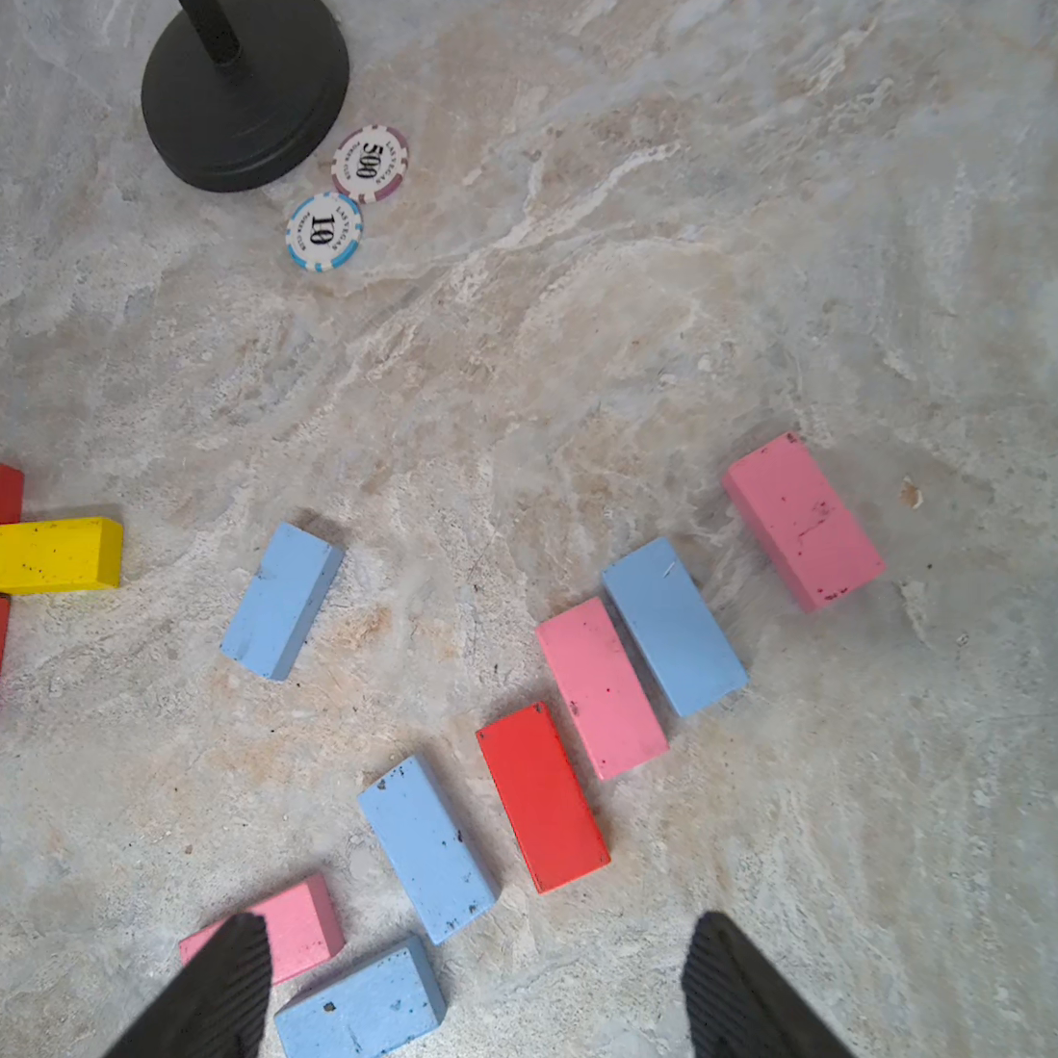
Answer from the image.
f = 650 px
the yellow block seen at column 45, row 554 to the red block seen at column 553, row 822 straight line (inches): 10
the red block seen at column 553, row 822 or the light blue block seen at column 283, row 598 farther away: light blue block
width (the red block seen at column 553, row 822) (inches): 1
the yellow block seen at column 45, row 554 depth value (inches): 12
